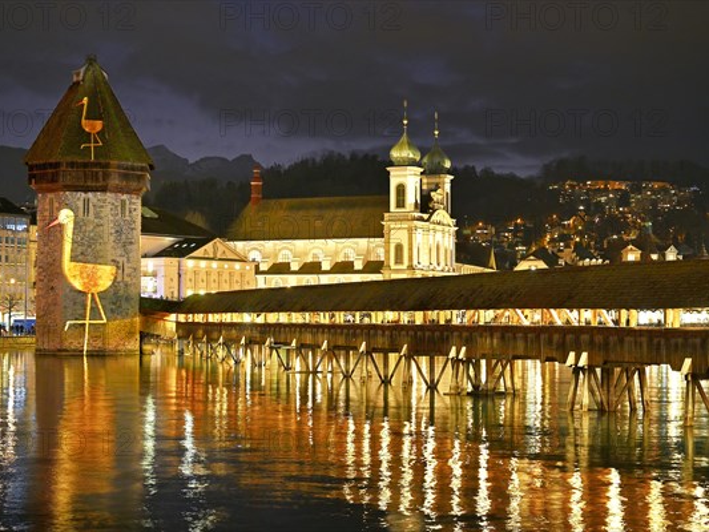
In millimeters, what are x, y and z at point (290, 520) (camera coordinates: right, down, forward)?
(-1245, 4969, 27512)

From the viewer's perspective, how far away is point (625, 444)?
3884 cm

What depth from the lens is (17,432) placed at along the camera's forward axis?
139 feet

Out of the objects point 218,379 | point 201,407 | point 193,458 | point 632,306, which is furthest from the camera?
point 218,379

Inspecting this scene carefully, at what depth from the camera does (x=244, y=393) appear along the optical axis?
2333 inches

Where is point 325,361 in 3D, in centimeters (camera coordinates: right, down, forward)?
(-150, 486, 7206)

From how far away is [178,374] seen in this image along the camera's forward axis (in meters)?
73.0

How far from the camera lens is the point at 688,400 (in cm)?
4156

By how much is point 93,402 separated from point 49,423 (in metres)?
8.50

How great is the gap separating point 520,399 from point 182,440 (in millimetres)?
19050

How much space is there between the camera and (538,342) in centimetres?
4724

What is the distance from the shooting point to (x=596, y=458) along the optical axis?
118ft

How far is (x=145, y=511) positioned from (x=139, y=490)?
254 cm

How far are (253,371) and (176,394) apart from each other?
18203 millimetres

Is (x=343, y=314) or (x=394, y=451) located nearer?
(x=394, y=451)

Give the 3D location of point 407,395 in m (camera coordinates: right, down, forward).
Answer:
(2.13, 5.19, 56.41)

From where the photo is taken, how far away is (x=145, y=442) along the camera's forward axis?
3973 cm

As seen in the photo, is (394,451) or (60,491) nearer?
(60,491)

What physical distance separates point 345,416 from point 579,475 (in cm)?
1501

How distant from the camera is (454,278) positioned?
5926 cm

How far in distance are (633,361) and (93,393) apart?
994 inches

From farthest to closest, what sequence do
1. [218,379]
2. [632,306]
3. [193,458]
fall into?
1. [218,379]
2. [632,306]
3. [193,458]

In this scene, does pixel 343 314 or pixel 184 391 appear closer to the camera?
pixel 184 391
